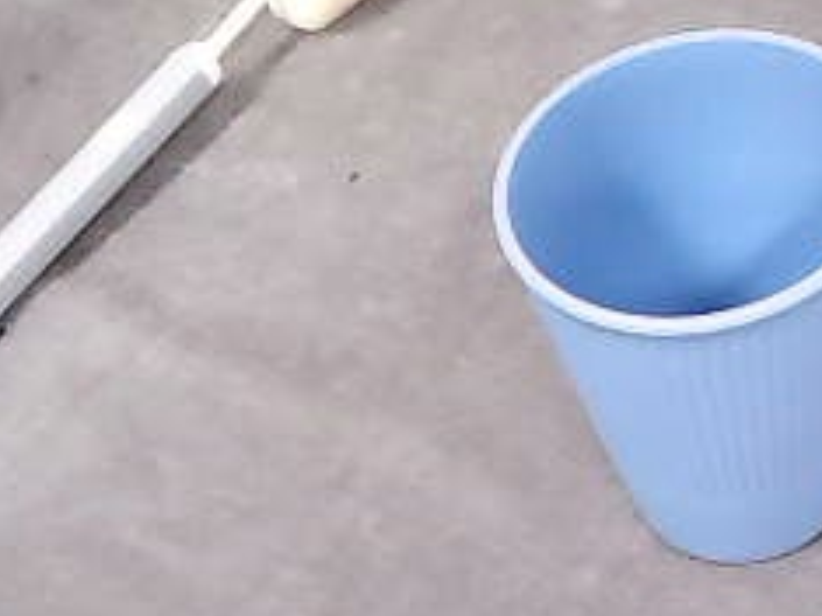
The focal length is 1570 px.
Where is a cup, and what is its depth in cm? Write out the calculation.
Pixel: (694, 194)
Edges: (647, 521), (719, 30)
Size in pixels = √((719 − 647)² + (521 − 30)²) = 496 px
Physical size ≈ 11.3 cm
Depth = focal length × physical size ÷ size in pixels = 1570 × 11.3 ÷ 496 = 35.8 cm
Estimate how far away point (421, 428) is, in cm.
43.0
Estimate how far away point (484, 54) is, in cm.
51.1
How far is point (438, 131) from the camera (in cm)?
49.5
